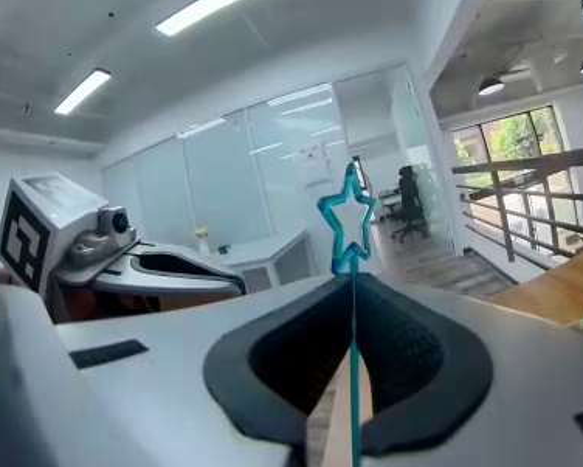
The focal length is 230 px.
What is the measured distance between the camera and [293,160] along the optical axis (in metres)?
1.544

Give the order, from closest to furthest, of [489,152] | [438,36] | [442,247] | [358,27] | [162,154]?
1. [438,36]
2. [358,27]
3. [442,247]
4. [162,154]
5. [489,152]

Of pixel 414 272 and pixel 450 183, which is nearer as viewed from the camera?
pixel 450 183

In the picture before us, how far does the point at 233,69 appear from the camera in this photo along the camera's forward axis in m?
1.521

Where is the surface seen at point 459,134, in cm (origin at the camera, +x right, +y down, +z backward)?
(218.8, -122.7, -233.7)

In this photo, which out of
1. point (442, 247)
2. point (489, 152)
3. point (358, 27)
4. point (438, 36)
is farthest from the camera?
point (489, 152)

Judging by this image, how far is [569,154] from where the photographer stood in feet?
1.191

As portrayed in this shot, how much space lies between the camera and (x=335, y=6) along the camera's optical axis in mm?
1150

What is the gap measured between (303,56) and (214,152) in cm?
96.0

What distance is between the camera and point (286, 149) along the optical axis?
154.4 centimetres

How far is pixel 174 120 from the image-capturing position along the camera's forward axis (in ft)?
5.864

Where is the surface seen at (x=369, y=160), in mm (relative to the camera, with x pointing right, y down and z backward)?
(887, -823, -2493)

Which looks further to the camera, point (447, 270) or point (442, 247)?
point (442, 247)

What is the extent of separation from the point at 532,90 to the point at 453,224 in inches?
92.65

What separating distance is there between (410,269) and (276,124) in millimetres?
1368

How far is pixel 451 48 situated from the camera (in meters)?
0.793

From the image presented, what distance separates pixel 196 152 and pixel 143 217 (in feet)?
2.747

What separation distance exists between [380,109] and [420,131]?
1216 millimetres

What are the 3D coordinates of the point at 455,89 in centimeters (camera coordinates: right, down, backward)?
(182.2, -158.8, -186.1)

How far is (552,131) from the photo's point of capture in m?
1.760

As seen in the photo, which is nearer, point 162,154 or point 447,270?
point 447,270

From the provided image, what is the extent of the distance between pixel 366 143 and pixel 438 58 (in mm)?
1550

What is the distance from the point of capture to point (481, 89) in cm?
148.5
